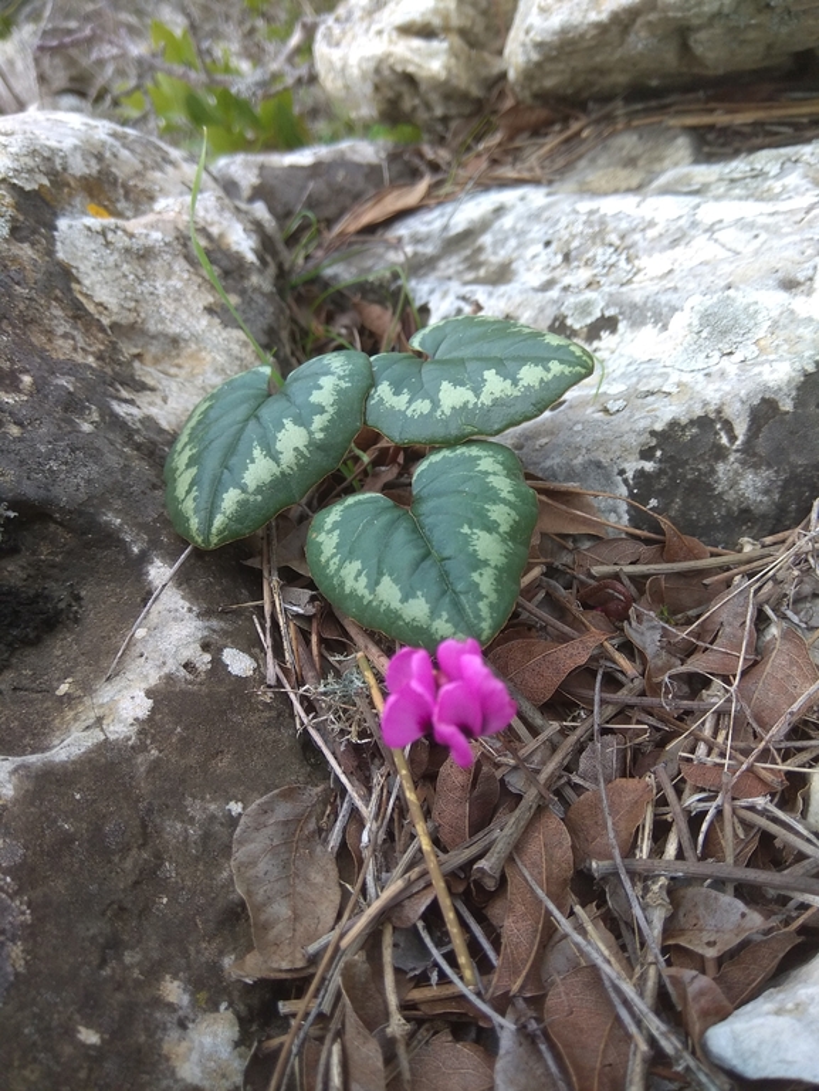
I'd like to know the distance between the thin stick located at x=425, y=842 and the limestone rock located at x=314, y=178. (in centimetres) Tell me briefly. roughly 36.9cm
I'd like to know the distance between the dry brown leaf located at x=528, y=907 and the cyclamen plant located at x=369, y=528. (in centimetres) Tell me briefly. roughly 10.7cm
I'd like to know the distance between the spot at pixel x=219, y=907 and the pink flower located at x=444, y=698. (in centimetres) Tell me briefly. roughly 8.1cm
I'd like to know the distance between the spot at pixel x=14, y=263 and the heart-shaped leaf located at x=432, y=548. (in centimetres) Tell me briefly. roughly 17.4cm
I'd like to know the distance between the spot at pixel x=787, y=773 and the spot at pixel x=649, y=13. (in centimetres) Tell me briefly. roughly 29.0cm
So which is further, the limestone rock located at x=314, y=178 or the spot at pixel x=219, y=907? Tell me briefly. The more distant is the limestone rock located at x=314, y=178.
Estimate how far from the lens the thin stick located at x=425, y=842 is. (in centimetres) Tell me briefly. 22.1cm from the camera.
